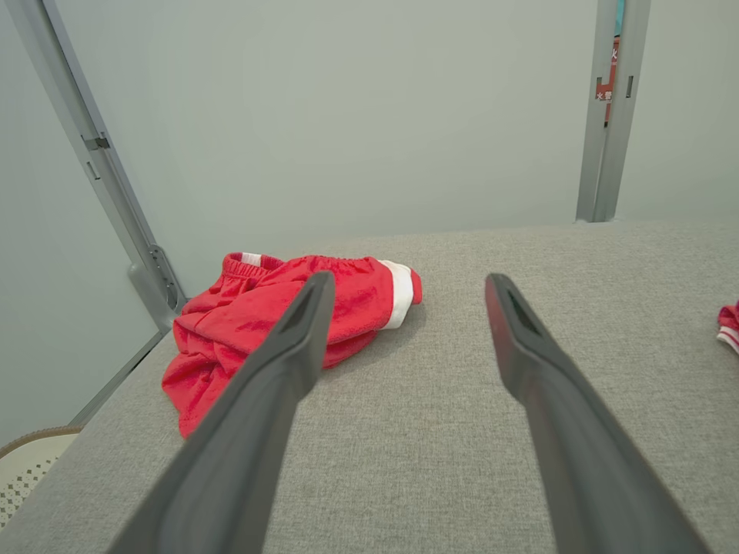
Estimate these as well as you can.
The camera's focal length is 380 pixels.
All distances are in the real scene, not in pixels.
The distance separating the spot at column 125, row 393 and the spot at column 175, row 302 is roughly 69.0 cm.
The straight-line distance between the spot at column 339, row 85 and the spot at column 272, row 475 is 71.7 cm.
Depth-wise, the spot at column 339, row 85 exceeds the spot at column 272, row 475 by 60.2 cm.
The nearer to the camera, of the spot at column 678, row 369 and the spot at column 125, row 393, is the spot at column 678, row 369.
distance from the spot at column 720, row 318 to the spot at column 678, row 369 is roughly 6.8 cm
Looking through the camera, the spot at column 175, row 302 is about 96.5 cm away.
In camera coordinates, the spot at column 342, row 394 has a depth of 26.9 cm.
